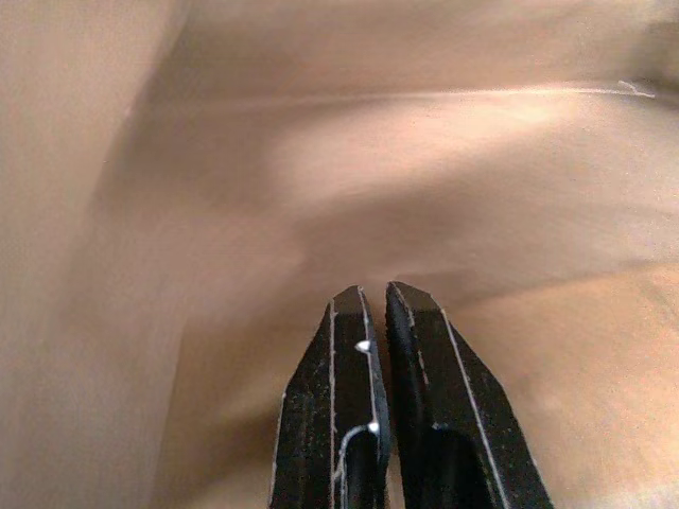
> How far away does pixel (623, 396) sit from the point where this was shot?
I'd say 95 millimetres.
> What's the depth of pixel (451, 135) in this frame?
Estimated at 149 millimetres.
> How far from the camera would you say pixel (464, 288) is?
Depth: 113 millimetres.
